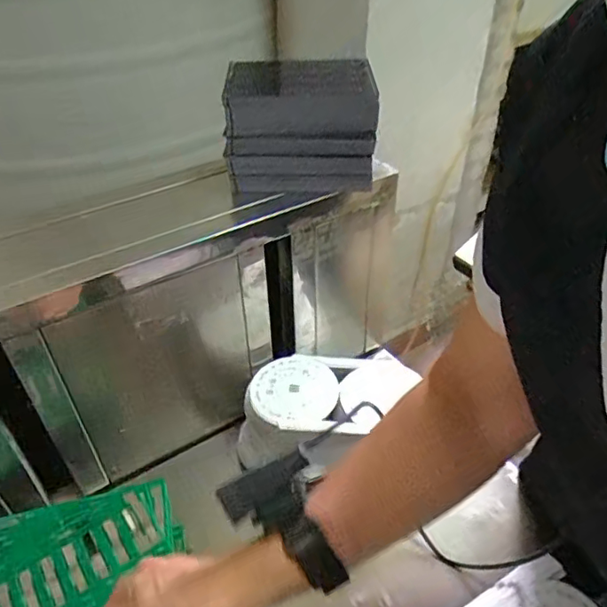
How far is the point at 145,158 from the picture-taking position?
1.094 metres

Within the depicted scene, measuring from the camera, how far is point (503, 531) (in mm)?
578

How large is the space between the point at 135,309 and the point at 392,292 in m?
1.041

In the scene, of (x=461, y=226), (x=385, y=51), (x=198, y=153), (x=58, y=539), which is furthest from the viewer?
(x=461, y=226)

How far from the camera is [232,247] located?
21.34 inches

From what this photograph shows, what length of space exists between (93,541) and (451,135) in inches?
42.88

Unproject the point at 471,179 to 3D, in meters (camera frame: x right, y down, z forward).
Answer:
(0.428, -0.315, 1.405)

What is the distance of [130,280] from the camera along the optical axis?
50.3 cm

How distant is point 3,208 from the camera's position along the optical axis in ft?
3.584

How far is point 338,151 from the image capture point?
55.6 centimetres

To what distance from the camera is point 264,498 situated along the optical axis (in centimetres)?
38.6

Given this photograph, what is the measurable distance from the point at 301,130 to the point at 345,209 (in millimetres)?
96

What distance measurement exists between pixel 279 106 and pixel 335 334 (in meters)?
0.288

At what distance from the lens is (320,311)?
2.187 feet

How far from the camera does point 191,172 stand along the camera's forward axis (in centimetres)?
60.5

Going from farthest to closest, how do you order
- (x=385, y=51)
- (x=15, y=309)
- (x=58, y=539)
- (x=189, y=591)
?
(x=385, y=51), (x=58, y=539), (x=15, y=309), (x=189, y=591)

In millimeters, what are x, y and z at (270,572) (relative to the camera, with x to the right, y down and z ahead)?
(-23, 184, 376)

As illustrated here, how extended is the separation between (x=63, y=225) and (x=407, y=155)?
0.843 metres

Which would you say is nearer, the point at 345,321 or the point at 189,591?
the point at 189,591

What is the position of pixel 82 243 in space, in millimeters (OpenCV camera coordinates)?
(-222, -60, 555)

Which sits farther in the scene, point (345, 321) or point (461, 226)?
point (461, 226)

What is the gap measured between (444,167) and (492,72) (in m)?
0.223

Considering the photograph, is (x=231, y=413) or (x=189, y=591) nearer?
(x=189, y=591)
